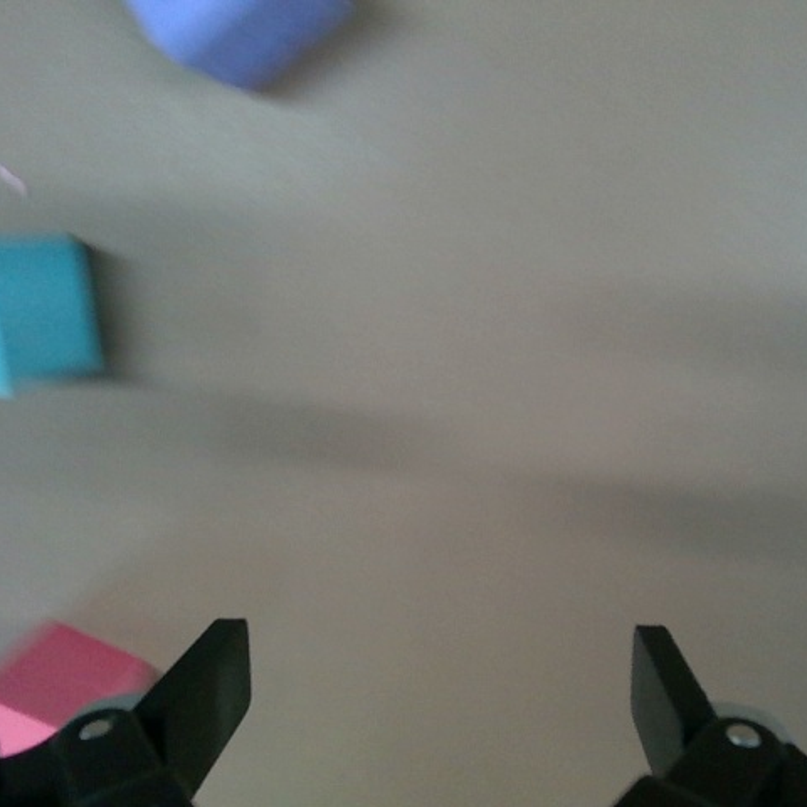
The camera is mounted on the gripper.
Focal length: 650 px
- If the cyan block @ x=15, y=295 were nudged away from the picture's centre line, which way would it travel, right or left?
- left
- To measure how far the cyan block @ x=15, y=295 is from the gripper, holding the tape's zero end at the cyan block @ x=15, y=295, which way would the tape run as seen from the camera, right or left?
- right
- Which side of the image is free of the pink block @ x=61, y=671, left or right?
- right
